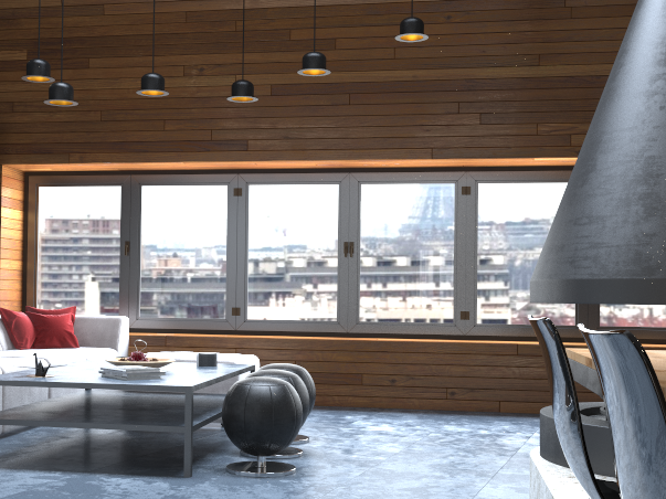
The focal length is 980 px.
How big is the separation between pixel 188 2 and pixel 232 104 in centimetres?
92

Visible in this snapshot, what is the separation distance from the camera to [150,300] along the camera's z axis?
8.45m

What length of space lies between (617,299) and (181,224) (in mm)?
5525

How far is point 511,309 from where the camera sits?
319 inches

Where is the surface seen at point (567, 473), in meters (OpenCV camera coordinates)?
(0.83, 0.79, 3.52)

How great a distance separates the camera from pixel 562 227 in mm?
3775

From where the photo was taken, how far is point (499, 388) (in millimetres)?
7622

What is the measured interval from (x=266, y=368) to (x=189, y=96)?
3.08 m

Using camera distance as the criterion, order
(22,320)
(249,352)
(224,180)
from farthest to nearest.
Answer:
(224,180) > (249,352) > (22,320)

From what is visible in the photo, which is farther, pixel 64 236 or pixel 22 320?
pixel 64 236

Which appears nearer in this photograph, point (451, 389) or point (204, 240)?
point (451, 389)

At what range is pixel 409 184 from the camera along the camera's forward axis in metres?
8.26

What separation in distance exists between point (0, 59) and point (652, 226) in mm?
6369

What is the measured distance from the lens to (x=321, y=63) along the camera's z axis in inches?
243

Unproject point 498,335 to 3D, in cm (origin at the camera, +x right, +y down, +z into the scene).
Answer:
(134, 70, 809)

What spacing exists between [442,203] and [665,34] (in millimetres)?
4528

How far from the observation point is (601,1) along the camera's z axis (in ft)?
25.2

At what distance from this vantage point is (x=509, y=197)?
816 centimetres

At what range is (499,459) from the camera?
5.33 meters

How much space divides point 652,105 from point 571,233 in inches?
20.9

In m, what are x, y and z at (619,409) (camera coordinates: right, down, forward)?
(0.37, 0.21, 1.30)

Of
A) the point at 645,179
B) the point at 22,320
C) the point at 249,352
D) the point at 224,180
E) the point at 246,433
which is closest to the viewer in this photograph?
the point at 645,179

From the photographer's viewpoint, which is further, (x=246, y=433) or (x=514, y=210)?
(x=514, y=210)
